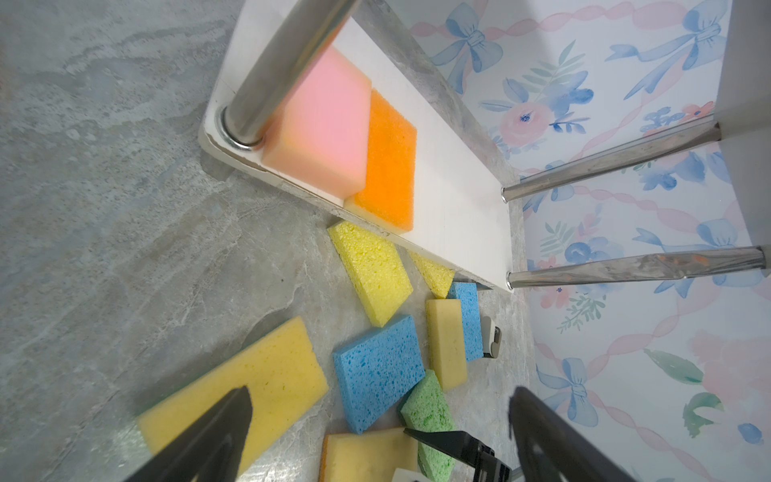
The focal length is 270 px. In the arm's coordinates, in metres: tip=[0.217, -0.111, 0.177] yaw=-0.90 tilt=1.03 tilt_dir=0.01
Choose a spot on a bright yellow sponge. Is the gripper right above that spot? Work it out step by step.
Bright yellow sponge: at (368, 253)
Spot straight below the gripper: (236, 362)
Gap right in the image ~ 0.128 m
Gap up in the image ~ 0.099 m
Image right, in the arm's axes = (cos(yaw), sin(yaw)) = (cos(-0.90), sin(-0.90)) = (0.622, -0.783)
Image up, in the arm's axes = (-sin(yaw), cos(yaw)) = (0.783, 0.622)
Move = gap right * image right + gap up * image up = 0.128 * (0.622, -0.783) + 0.099 * (0.783, 0.622) = (0.157, -0.039) m
Target = tip + move = (0.217, -0.111) + (0.157, -0.039) = (0.374, -0.150) m
Length of the move = sqrt(0.157**2 + (-0.039)**2) = 0.162 m
Lined up (within 0.02 m)? 0.162 >= 0.02, so no
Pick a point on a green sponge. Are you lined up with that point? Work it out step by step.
Green sponge: at (424, 410)
Spot straight below the gripper: (236, 362)
Gap right in the image ~ 0.226 m
Gap up in the image ~ -0.069 m
Image right, in the arm's axes = (cos(yaw), sin(yaw)) = (cos(-0.90), sin(-0.90)) = (0.622, -0.783)
Image up, in the arm's axes = (-sin(yaw), cos(yaw)) = (0.783, 0.622)
Move = gap right * image right + gap up * image up = 0.226 * (0.622, -0.783) + (-0.069) * (0.783, 0.622) = (0.087, -0.220) m
Target = tip + move = (0.217, -0.111) + (0.087, -0.220) = (0.304, -0.331) m
Length of the move = sqrt(0.087**2 + (-0.220)**2) = 0.237 m
Lined up (within 0.02 m)? 0.237 >= 0.02, so no
